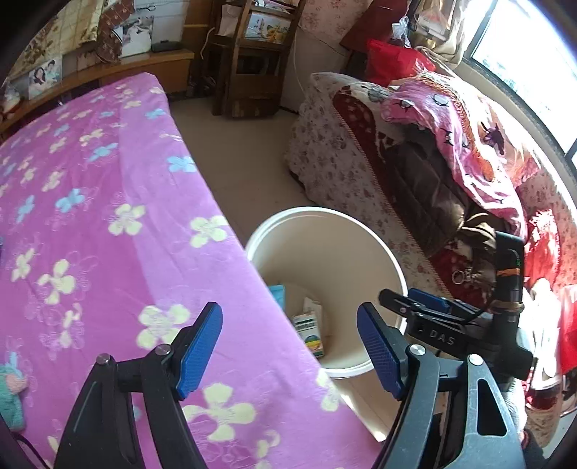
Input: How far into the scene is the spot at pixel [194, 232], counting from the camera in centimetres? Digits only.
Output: 18.0
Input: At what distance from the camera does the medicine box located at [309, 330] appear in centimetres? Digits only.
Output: 48.4
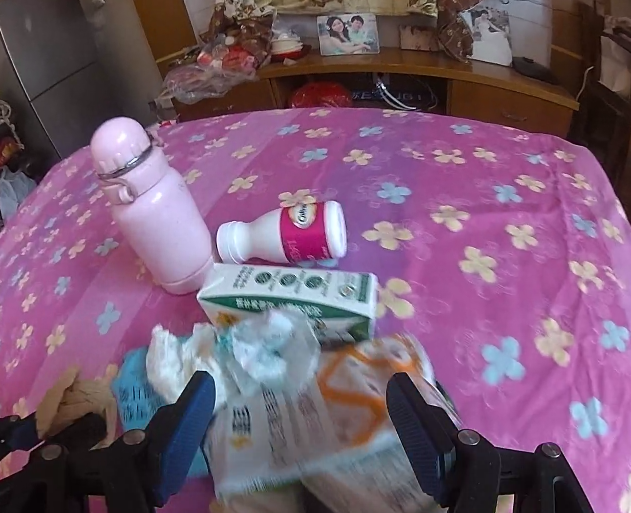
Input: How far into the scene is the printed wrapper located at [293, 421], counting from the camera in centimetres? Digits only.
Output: 14.0
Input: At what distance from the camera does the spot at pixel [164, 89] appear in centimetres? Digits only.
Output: 117.0
